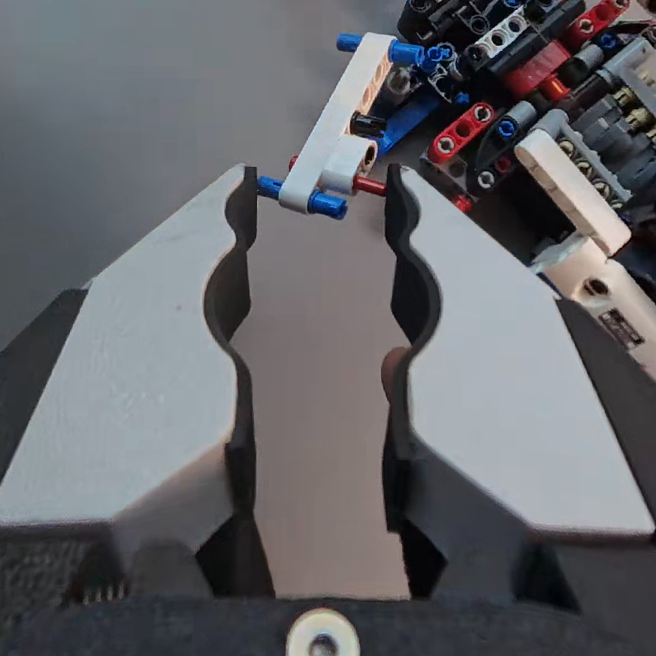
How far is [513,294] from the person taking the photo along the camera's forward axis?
0.309 ft

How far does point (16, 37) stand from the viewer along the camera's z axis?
0.18 m

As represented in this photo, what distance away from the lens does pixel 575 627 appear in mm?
56

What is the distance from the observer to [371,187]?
0.451ft

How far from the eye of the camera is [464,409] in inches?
3.06

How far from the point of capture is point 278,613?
57 mm
